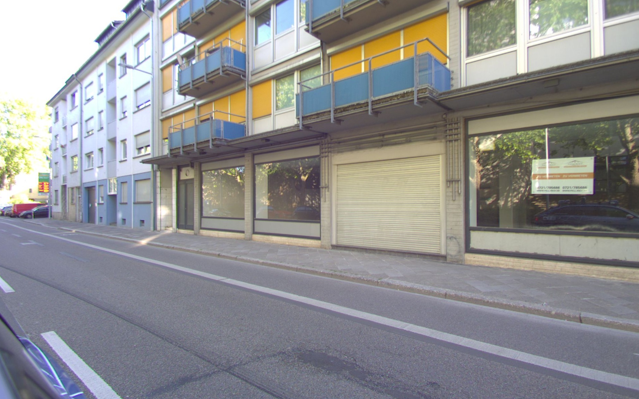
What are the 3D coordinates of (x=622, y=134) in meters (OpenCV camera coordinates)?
(7.02, -1.48, 7.84)

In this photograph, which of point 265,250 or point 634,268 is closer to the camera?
point 634,268

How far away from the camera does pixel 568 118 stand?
6.64 meters

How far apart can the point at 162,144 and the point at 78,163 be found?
16.6m

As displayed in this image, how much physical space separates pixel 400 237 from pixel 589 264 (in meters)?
3.90

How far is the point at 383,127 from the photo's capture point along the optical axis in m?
9.22

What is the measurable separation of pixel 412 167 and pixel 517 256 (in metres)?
3.09

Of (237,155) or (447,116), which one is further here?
(237,155)

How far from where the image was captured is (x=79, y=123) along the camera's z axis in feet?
95.6

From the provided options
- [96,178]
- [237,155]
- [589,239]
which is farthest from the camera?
[96,178]

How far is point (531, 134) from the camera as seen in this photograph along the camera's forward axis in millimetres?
7593

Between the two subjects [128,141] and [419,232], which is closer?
[419,232]

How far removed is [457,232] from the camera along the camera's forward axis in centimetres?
790

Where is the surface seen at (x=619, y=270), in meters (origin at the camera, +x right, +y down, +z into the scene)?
(5.41, 1.24, 6.11)

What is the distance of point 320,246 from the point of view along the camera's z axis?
10.8 metres

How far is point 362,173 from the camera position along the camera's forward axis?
9775 mm

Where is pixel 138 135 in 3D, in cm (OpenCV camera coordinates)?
(-1114, -382, 2042)

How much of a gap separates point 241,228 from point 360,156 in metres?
6.24

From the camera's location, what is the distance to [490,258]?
752 centimetres

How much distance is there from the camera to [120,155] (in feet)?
73.9

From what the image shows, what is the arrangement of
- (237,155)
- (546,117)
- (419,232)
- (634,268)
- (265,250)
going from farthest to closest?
(237,155)
(265,250)
(419,232)
(546,117)
(634,268)

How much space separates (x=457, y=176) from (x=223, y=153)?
982 centimetres

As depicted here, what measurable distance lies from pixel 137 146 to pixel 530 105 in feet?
68.2
